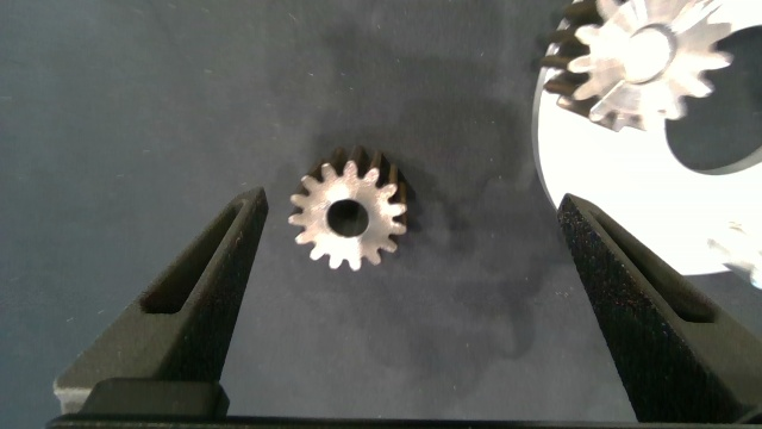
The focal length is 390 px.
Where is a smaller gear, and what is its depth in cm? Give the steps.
Location: (349, 215)
Opposite edges: (295, 205), (405, 211)
Apparent size = √((405 − 295)² + (211 − 205)²) = 110 px
Actual size ≈ 3.9 cm
Depth = focal length × actual size / apparent size = 390 × 3.9 / 110 = 13.8 cm
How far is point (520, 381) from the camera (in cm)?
20.0
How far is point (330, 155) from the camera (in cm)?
15.8
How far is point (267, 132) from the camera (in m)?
0.156
